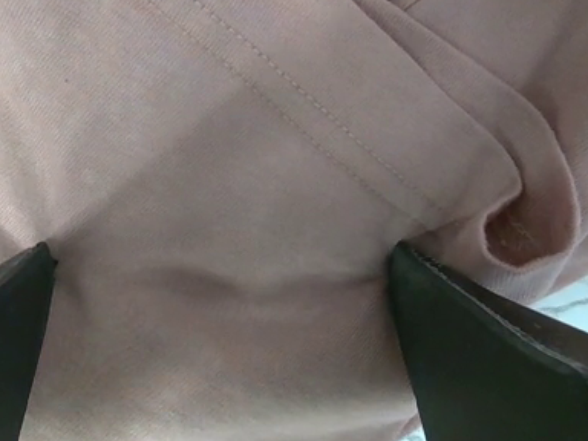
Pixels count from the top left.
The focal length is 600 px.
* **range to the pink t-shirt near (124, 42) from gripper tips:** 0.058 meters
